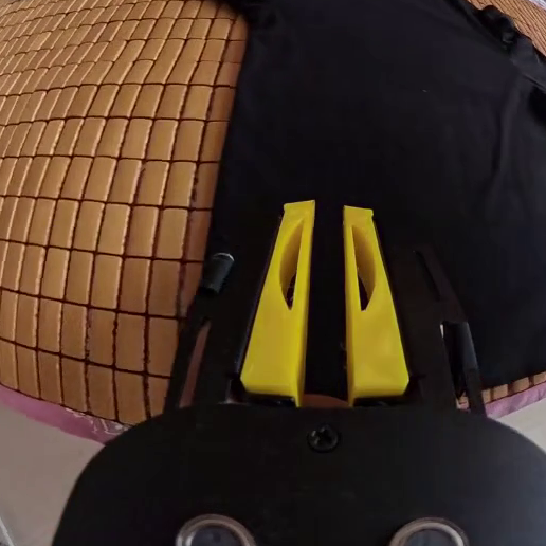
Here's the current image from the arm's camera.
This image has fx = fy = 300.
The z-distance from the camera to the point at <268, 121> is 245 mm.
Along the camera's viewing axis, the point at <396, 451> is 49 mm out.
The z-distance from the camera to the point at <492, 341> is 217 mm.
